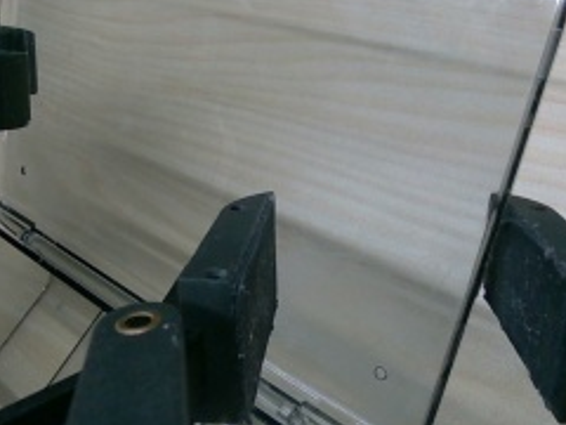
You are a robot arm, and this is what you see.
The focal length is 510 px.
The z-distance from the camera to the spot at pixel 453,419 is one hundred fifty millimetres.
Along the camera's viewing axis, the spot at pixel 53,409 is sixty-eight millimetres out.
Along the camera's viewing axis, the spot at pixel 50,107 is three hundred eight millimetres out.
The spot at pixel 147,131 lies at roughly two hundred sixty-six millimetres from the camera.
